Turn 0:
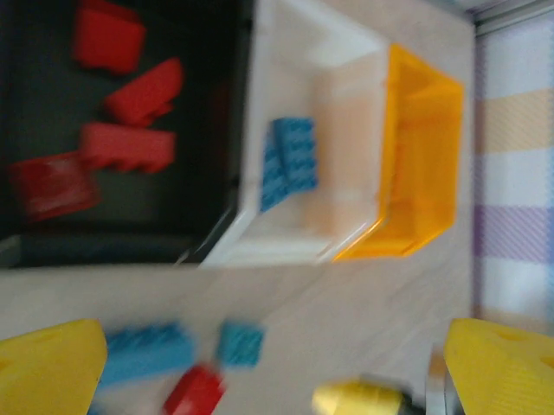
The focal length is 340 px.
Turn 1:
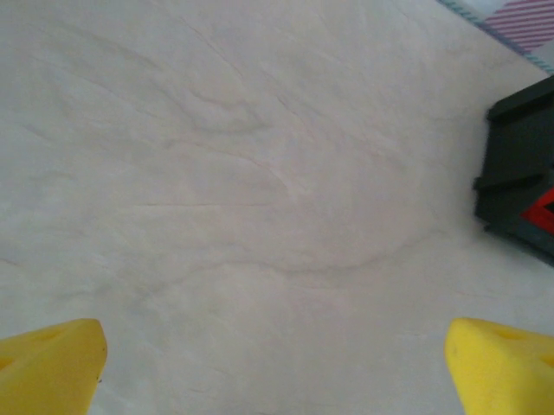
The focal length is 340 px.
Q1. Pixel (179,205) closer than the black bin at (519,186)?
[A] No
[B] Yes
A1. B

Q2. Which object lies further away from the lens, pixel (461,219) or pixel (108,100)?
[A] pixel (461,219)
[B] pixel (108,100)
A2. A

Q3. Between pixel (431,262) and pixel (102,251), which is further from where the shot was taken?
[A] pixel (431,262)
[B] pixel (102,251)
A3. A

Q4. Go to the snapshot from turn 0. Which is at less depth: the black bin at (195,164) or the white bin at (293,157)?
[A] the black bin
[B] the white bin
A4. A

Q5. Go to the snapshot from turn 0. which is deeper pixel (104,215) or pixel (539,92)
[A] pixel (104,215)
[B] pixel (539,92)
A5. B

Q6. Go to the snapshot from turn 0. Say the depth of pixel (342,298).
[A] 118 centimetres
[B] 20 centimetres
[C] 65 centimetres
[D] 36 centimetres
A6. D

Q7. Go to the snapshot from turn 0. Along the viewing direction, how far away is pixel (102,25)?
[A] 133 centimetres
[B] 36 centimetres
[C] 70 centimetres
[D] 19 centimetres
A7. D

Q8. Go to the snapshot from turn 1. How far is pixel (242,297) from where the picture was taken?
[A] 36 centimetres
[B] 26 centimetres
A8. B

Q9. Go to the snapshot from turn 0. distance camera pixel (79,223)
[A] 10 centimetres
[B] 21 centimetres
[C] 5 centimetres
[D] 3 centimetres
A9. B

